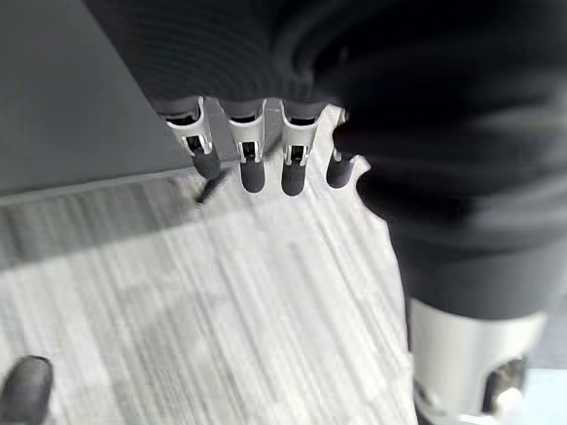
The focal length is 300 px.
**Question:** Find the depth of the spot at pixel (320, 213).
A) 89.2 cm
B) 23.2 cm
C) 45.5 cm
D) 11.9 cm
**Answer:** A

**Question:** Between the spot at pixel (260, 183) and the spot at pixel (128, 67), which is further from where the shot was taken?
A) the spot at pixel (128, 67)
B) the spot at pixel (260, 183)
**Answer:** B

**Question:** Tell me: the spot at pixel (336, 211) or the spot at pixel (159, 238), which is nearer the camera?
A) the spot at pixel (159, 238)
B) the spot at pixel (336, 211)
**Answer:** A

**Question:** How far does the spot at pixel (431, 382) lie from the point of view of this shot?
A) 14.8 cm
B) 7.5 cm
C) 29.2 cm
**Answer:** B

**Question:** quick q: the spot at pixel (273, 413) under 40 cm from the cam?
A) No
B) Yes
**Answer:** A

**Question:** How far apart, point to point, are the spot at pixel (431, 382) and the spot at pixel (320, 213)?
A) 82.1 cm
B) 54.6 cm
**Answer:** A

